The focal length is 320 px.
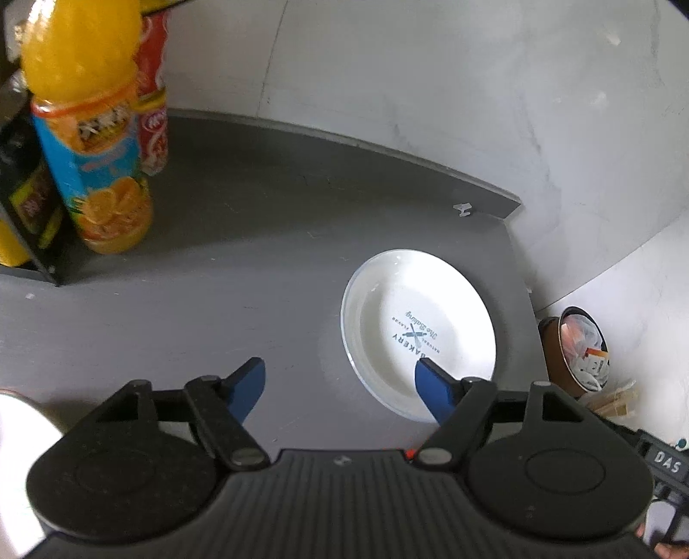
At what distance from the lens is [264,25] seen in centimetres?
23.3

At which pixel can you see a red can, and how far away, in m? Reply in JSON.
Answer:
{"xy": [153, 99], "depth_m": 0.237}

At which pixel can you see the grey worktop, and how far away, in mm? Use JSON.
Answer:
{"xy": [215, 301], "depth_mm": 281}

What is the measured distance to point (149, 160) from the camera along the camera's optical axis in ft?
0.952

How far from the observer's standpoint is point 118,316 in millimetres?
240

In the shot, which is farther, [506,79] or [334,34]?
[506,79]

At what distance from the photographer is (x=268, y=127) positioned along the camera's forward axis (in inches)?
13.40

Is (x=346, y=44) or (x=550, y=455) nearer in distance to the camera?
(x=550, y=455)

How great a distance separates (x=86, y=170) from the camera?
0.528ft

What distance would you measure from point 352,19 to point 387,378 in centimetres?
36.5

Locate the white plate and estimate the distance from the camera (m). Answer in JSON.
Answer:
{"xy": [418, 331], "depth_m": 0.335}

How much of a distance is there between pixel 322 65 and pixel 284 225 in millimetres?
188

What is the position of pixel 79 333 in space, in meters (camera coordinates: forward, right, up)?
(0.218, -0.246, -0.042)

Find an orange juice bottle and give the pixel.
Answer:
[86, 129]

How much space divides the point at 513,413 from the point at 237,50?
375 millimetres

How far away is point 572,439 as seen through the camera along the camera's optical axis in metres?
0.055

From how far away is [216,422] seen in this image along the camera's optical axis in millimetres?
71

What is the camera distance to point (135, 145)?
190 mm

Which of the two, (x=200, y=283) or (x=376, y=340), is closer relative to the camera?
(x=200, y=283)

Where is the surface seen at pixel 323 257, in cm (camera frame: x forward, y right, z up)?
(34.4, -2.3, 3.4)

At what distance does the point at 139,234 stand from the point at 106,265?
0.049m
